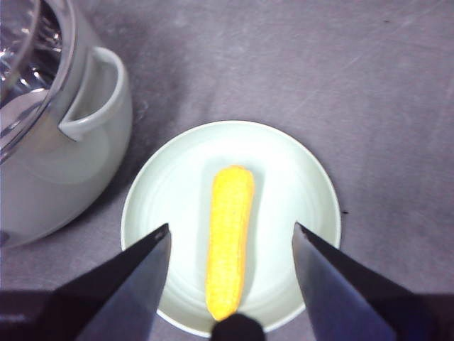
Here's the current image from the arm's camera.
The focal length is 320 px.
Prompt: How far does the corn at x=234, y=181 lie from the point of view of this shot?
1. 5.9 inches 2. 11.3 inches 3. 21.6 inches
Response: 2. 11.3 inches

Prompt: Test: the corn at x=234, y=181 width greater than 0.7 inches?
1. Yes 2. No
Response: 1. Yes

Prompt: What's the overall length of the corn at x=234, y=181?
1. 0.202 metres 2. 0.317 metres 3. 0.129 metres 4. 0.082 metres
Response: 3. 0.129 metres

